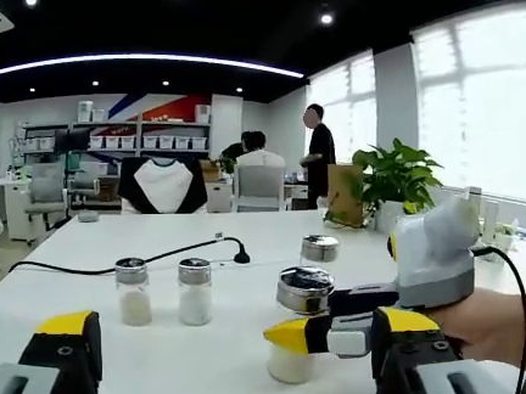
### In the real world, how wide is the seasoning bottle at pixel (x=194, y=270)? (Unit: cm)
Roughly 4.2 cm

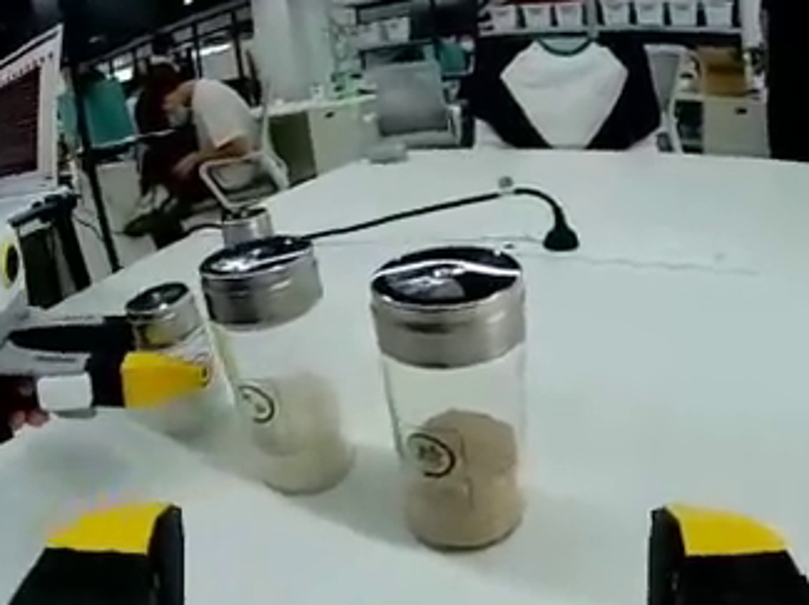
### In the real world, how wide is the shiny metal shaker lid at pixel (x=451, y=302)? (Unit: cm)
Roughly 5.0 cm

